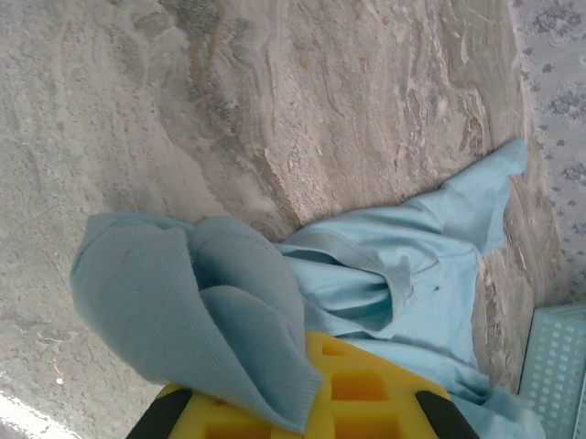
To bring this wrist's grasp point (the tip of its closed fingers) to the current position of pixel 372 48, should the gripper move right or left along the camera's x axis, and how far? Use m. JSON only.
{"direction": "right", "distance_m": 0.063}

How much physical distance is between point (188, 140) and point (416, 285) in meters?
0.25

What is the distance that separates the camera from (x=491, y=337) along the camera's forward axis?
504mm

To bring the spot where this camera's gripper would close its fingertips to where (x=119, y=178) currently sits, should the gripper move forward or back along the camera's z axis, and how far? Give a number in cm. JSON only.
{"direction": "forward", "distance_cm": 11.7}

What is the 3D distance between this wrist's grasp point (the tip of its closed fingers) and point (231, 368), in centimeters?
3.2

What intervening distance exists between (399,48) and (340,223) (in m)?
0.17

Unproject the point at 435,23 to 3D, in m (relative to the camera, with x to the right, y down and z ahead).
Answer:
(0.135, -0.192, 0.347)

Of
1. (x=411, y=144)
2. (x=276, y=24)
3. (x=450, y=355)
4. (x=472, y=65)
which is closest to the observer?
(x=276, y=24)

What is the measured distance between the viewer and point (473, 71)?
39.4 centimetres

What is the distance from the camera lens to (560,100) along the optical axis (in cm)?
47.4

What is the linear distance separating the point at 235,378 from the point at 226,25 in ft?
0.76

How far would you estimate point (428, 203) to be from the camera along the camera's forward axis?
1.184 ft

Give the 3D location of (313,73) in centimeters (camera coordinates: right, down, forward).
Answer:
(1.2, -11.3, 27.6)

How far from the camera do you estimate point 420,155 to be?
0.36 m

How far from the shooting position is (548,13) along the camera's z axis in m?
0.42

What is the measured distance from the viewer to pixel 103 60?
0.20m

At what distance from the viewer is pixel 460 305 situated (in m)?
0.42

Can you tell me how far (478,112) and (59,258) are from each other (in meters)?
0.43

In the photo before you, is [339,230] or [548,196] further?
[548,196]

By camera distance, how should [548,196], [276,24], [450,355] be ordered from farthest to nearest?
[548,196] → [450,355] → [276,24]

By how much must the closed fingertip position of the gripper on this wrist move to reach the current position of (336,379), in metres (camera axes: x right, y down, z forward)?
(0.006, -0.004, -0.022)

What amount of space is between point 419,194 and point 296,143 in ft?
0.53

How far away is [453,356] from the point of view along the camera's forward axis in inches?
17.08

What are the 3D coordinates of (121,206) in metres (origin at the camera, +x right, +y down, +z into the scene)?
(-0.105, -0.008, 0.212)

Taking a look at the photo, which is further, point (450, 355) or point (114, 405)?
point (450, 355)

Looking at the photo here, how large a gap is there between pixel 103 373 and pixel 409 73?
1.131 feet

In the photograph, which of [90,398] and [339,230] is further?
[339,230]
